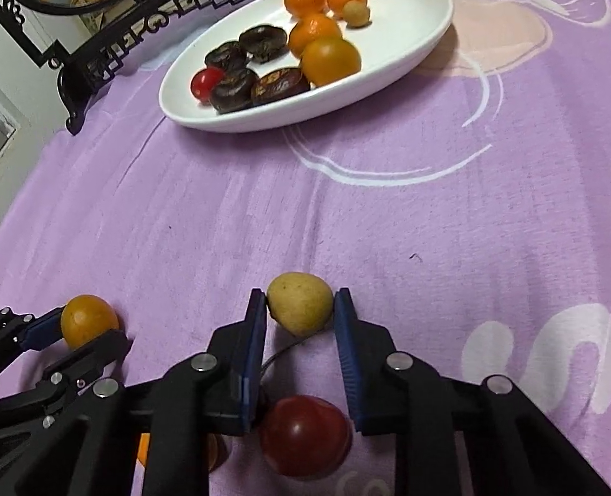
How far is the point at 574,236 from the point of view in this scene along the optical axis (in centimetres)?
11.0

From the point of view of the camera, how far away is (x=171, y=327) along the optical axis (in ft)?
0.541

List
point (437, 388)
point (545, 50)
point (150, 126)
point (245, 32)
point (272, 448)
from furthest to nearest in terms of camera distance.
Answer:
point (150, 126) > point (245, 32) > point (545, 50) > point (272, 448) > point (437, 388)

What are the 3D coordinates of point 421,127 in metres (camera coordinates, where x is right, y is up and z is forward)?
(0.066, 0.067, 0.171)

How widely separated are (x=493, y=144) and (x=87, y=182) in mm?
350

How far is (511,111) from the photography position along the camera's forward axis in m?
0.152

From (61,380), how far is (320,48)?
0.761ft

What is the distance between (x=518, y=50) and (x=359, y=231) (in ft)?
0.602

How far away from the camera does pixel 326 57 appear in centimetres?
17.3

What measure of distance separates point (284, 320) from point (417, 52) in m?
0.156

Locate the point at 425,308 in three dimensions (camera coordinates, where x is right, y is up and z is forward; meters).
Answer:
(0.048, -0.025, 0.126)

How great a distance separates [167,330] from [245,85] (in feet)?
0.543

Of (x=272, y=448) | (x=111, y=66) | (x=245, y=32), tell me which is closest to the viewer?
(x=272, y=448)

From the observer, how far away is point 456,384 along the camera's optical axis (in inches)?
3.00

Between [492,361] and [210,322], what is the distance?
129 millimetres

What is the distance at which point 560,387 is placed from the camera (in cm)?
8.9

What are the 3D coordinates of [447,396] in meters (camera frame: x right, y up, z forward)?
(0.032, -0.035, 0.067)

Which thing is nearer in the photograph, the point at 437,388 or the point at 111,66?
the point at 437,388

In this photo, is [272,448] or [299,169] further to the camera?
[299,169]

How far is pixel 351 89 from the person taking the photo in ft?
0.524

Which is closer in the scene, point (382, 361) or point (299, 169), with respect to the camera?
point (382, 361)

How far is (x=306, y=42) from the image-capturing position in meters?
0.199

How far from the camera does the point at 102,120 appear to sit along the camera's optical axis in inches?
13.69
